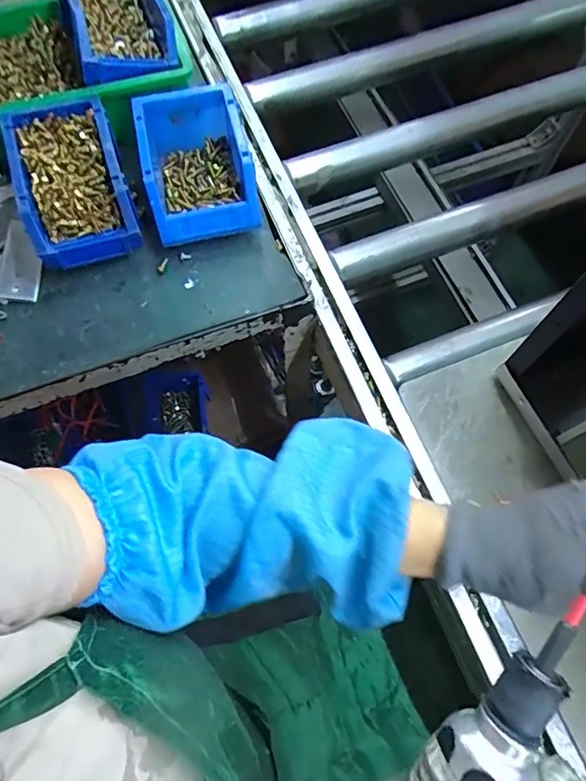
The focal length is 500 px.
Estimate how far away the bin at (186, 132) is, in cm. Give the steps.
Endpoints: (179, 90), (209, 240)
Physical size ≈ 16.7 cm
Size in pixels = √((209 - 179)² + (240 - 90)²) = 153 px
Distance from the camera = focal length × physical size / size in pixels = 500 × 16.7 / 153 = 54.6 cm
